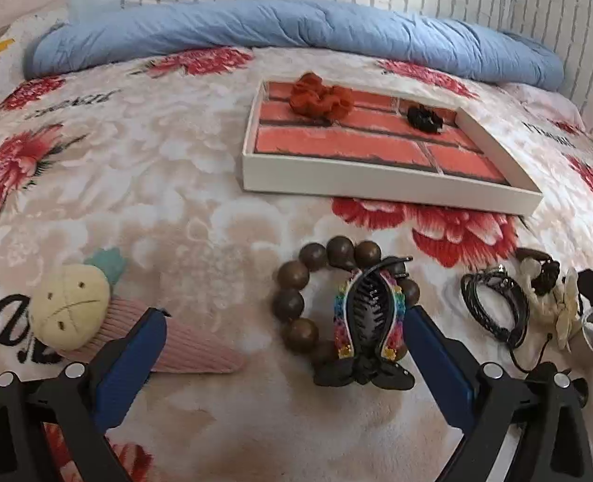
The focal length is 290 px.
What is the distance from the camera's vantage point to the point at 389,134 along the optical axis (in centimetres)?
33.7

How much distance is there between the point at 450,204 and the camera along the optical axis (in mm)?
247

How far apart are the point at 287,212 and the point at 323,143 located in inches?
4.58

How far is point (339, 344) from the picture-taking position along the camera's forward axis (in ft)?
0.43

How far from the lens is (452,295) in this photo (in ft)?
0.61

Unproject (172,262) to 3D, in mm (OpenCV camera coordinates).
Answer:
(-84, 15, 183)

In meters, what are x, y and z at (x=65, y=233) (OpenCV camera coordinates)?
(-0.192, -0.004, 0.184)

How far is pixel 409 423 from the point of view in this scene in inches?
4.93

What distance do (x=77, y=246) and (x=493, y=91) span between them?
1.10 m

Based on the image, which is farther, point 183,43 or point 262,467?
point 183,43

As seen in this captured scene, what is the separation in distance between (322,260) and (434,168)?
201 mm

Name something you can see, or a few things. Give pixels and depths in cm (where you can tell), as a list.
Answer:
- brown bead bracelet (307, 292)
- pineapple hair clip (96, 311): 11.9 cm
- orange scrunchie (319, 100): 32.6 cm
- black scrunchie (424, 118): 36.2 cm
- rolled blue quilt (283, 32): 63.8 cm
- white tray (386, 191): 23.8 cm

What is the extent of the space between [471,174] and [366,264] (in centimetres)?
22.2

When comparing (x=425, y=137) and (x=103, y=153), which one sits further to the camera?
(x=425, y=137)

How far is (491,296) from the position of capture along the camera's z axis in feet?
0.61

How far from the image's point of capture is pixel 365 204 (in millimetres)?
243

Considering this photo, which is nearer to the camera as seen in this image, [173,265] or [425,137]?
[173,265]

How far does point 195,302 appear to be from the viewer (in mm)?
166
